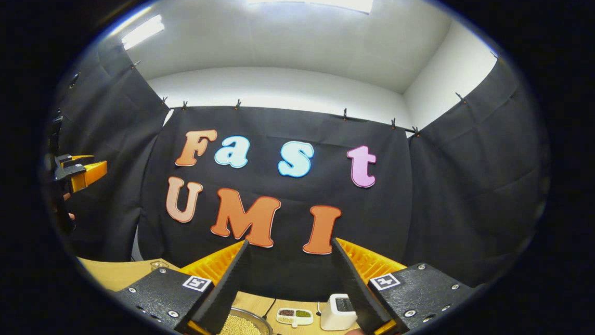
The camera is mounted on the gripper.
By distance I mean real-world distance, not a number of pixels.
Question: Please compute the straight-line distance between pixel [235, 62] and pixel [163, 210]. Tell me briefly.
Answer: The 3D distance between pixel [235, 62] and pixel [163, 210] comes to 265.0 cm.

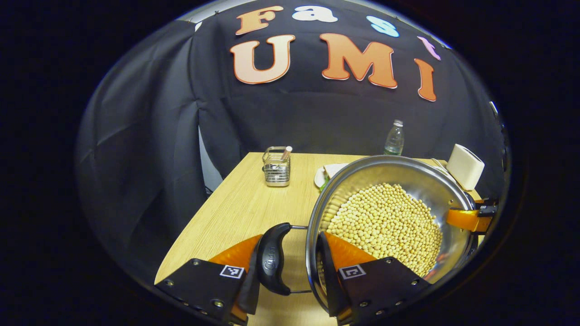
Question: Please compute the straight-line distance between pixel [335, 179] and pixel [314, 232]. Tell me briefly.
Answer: The 3D distance between pixel [335, 179] and pixel [314, 232] comes to 7.5 cm.

